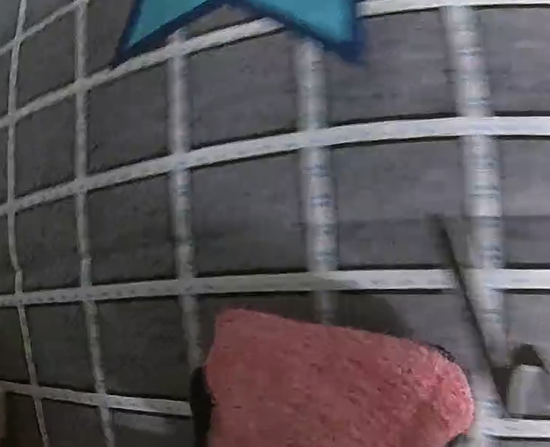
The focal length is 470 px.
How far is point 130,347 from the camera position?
0.524 feet

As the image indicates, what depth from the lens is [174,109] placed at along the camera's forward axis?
157 mm

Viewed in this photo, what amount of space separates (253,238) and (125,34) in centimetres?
10.0

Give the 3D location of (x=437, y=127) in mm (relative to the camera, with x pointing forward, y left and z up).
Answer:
(123, -44, 28)

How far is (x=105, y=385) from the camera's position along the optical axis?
0.164 m

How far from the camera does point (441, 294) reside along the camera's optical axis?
0.393 feet

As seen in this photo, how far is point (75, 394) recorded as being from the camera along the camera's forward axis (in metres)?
0.171

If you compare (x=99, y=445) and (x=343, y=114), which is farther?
(x=99, y=445)

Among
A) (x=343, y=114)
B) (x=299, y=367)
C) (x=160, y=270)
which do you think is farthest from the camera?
(x=160, y=270)

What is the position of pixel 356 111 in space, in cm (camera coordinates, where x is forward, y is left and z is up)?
(13.3, -2.3, 3.3)

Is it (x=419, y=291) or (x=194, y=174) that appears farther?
(x=194, y=174)

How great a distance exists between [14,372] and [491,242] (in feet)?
0.673

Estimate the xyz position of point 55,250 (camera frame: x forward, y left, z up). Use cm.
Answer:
(17.7, 9.0, -0.7)

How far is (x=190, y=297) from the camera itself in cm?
15.0

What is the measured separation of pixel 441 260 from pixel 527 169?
3.5 centimetres

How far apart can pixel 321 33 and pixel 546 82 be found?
68 millimetres

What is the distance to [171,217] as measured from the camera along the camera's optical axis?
155 millimetres

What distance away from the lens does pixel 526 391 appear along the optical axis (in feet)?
0.356

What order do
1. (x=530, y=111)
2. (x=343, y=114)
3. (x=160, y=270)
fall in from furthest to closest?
(x=160, y=270) → (x=343, y=114) → (x=530, y=111)

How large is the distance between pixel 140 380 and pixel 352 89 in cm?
12.2

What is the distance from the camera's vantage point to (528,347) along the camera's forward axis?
10.9 centimetres

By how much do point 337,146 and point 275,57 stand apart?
37mm
